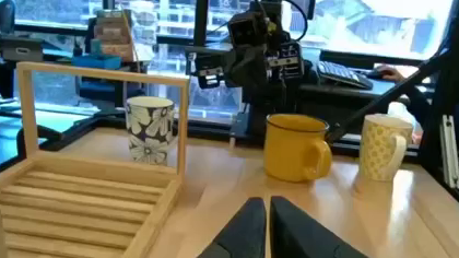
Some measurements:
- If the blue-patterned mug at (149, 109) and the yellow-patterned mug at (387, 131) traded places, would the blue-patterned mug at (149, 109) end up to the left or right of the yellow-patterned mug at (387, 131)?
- right
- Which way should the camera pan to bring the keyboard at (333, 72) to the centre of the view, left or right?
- right
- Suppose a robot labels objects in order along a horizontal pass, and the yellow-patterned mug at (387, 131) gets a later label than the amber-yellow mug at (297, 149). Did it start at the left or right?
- left
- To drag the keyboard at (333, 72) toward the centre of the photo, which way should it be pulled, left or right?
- left
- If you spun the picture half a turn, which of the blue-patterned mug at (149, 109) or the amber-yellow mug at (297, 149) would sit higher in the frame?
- the amber-yellow mug
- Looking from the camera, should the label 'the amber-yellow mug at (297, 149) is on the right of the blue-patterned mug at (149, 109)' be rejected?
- no
